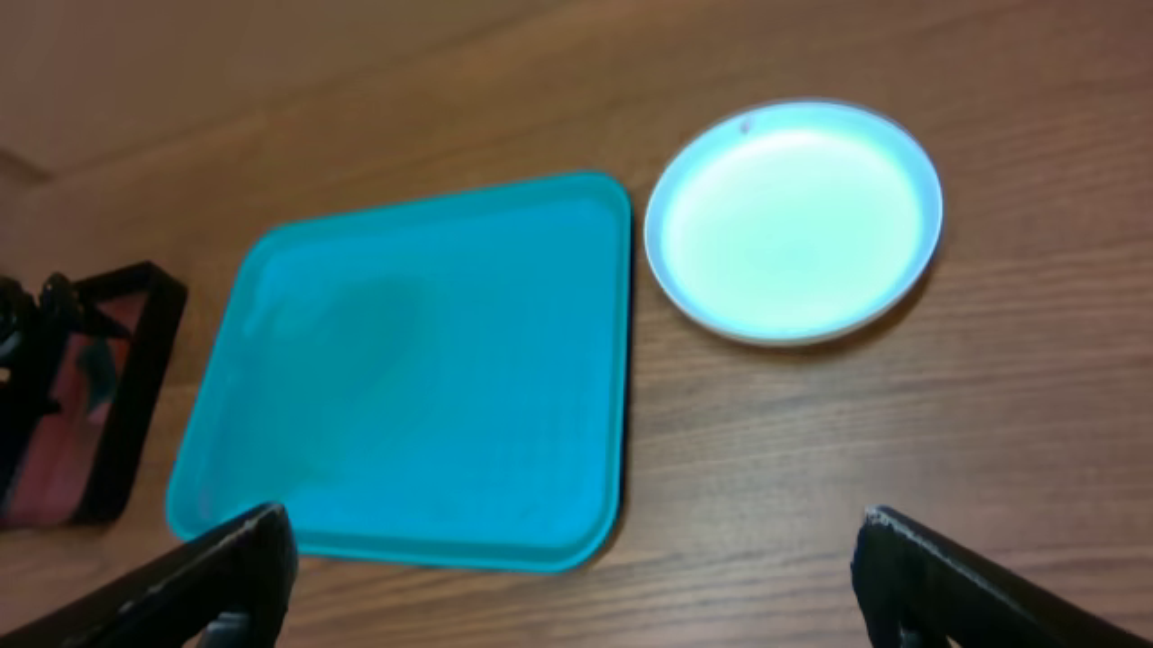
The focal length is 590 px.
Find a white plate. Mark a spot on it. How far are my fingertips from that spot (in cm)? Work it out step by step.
Where the fingertips would meet: at (570, 536), depth ≈ 9.5 cm
White plate: at (795, 216), depth ≈ 40.4 cm
Forward = object depth - fingertip depth = 40.4 - 9.5 = 30.9 cm
Right of the fingertips ≈ 15.5 cm
Down from the fingertips ≈ -10.8 cm
Straight-line distance = √(forward² + right² + down²) = √(30.9² + 15.5² + (-10.8)²) = 36.2 cm
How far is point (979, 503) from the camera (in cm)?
30.4
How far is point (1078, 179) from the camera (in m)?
0.351
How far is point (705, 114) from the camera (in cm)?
47.3
